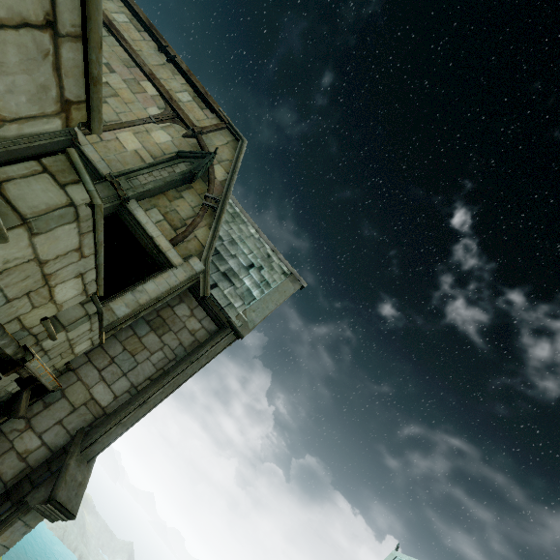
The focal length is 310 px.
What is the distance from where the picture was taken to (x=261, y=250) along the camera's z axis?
14.2m

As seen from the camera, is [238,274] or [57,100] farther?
[238,274]

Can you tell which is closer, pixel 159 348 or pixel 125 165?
pixel 159 348

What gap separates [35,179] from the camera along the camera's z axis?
291cm

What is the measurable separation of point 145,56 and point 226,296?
36.3ft

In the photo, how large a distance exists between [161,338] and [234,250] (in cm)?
486

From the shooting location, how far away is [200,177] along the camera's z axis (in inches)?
473

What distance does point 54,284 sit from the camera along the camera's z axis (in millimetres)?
3912

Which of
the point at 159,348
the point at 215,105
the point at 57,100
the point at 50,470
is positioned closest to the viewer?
the point at 57,100

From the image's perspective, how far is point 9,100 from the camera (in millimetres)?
1799

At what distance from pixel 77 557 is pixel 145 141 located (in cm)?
10199

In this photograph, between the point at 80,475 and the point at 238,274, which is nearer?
the point at 80,475

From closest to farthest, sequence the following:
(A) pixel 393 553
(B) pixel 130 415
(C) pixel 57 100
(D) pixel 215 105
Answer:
(C) pixel 57 100
(B) pixel 130 415
(D) pixel 215 105
(A) pixel 393 553

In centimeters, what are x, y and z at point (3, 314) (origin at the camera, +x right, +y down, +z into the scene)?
(-327, 40, 372)

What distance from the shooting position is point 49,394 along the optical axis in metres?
7.69

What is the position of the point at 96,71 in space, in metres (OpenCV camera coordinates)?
(-1.15, -1.30, 1.93)

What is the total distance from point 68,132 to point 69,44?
1014 cm

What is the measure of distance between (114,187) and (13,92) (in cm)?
877

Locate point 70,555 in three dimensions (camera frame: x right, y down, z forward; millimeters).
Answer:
(-48042, 62402, 72238)

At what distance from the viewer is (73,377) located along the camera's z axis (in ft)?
26.3

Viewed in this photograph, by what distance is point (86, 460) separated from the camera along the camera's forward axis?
756cm

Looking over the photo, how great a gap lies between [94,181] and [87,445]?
7.72 meters

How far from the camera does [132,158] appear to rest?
1100 centimetres
